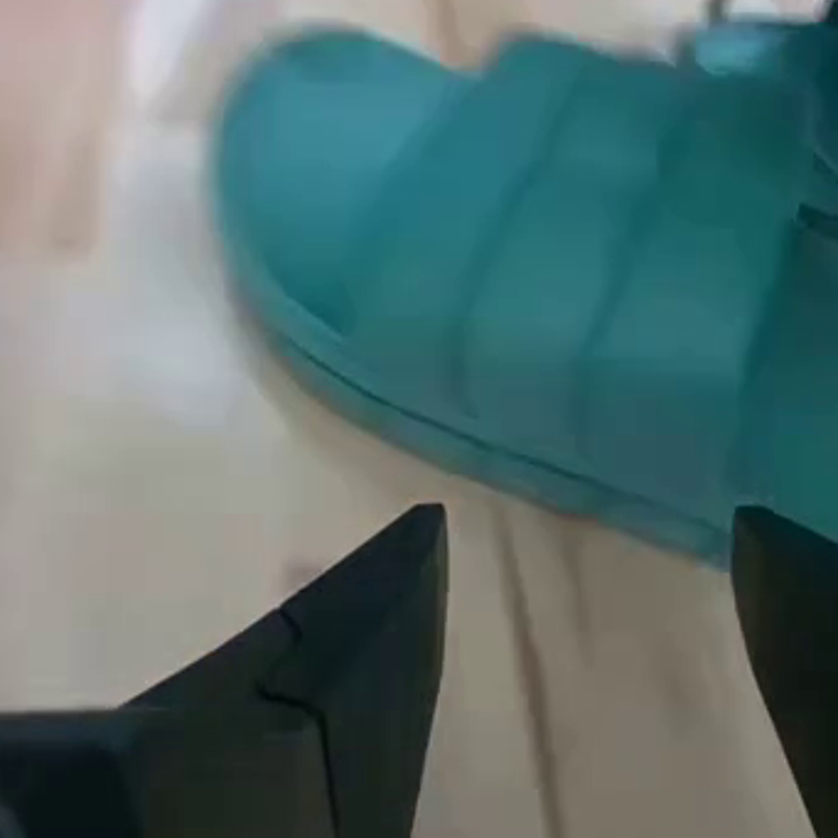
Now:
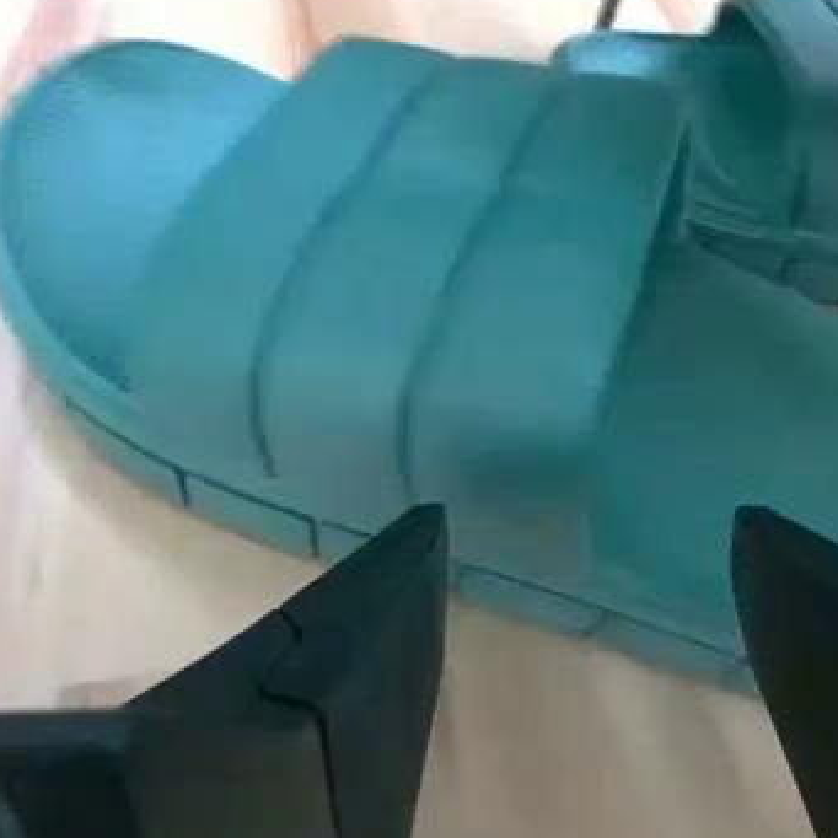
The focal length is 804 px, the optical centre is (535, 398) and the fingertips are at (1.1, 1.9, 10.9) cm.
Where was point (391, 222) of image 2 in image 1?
[567, 203]
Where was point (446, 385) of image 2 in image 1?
[617, 344]
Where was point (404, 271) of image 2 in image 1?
[579, 247]
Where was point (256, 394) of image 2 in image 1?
[460, 344]
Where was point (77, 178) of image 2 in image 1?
[288, 152]
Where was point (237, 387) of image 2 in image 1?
[443, 336]
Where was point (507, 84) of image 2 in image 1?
[653, 85]
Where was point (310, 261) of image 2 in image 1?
[501, 235]
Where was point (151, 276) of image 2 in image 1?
[370, 241]
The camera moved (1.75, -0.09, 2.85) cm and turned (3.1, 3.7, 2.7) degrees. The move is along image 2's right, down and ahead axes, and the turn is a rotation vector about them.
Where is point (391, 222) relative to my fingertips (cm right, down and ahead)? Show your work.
Match in image 1: (567, 203)
Lens distortion: small
Without the rotation = (567, 203) rotated by (-3.1, -3.7, -2.7) degrees = (507, 248)
Shift in x = 507 - 391 = 116 px
Pixels from centre = 507 - 535 = -28 px
Depth = (focal length * move right - pixels from centre * move ahead) / shift = (804 * 1.75 - (-28) * 2.85) / 116 = (1407 - (-79.8)) / 116 = 1486.8 / 116 = 12.8 cm
Right of the camera = (x - centre x) * depth / focal length = (391 - 535) * 12.8 / 804 = -2.3 cm
Down from the camera = (y - centre y) * depth / focal length = (222 - 398) * 12.8 / 804 = -2.8 cm
From the fingertips = (right, down, depth) - fingertips = (-2.3, -2.8, 12.8) - (1.1, 1.9, 10.9) = (-3.4, -4.7, 1.9) cm
Between the fingers? no
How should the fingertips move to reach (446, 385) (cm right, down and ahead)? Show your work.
Match in image 1: (617, 344)
Lens distortion: small
Without the rotation = (617, 344) rotated by (-3.1, -3.7, -2.7) degrees = (563, 385)
Shift in x = 563 - 446 = 117 px
Pixels from centre = 563 - 535 = 28 px
Depth = (focal length * move right - pixels from centre * move ahead) / shift = (804 * 1.75 - 28 * 2.85) / 117 = (1407 - 79.8) / 117 = 1327.2 / 117 = 11.3 cm
Right of the camera = (x - centre x) * depth / focal length = (446 - 535) * 11.3 / 804 = -1.3 cm
Down from the camera = (y - centre y) * depth / focal length = (385 - 398) * 11.3 / 804 = -0.2 cm
From the fingertips = (right, down, depth) - fingertips = (-1.3, -0.2, 11.3) - (1.1, 1.9, 10.9) = (-2.4, -2.1, 0.4) cm
Between the fingers? maybe
